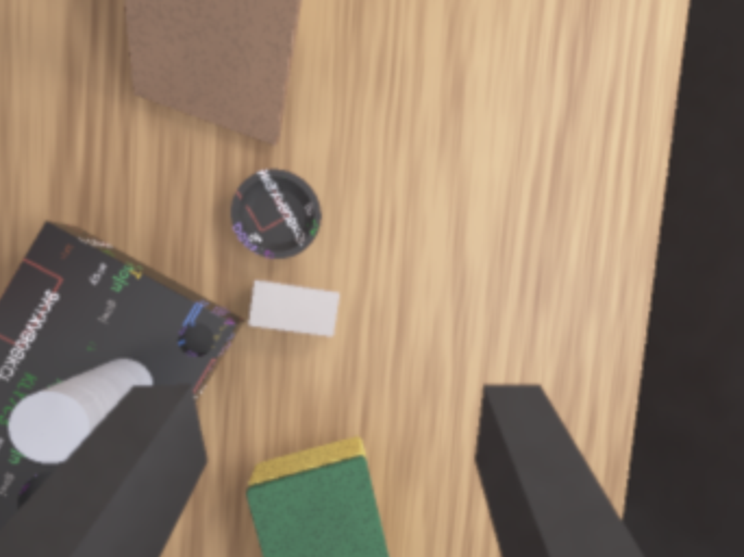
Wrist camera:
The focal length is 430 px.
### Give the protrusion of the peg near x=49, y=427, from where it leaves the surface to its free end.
6.9 centimeters.

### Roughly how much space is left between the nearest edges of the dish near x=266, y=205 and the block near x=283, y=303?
1.5 centimeters.

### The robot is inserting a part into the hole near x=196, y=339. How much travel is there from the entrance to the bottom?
1.1 centimeters.

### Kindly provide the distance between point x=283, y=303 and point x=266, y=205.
6.4 centimeters.

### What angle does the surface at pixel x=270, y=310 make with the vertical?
90 degrees.

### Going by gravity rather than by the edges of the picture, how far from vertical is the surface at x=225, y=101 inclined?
46 degrees.

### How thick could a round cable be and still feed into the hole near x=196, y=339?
2.0 centimeters.

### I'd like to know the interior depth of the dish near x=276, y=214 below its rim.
1.1 centimeters.

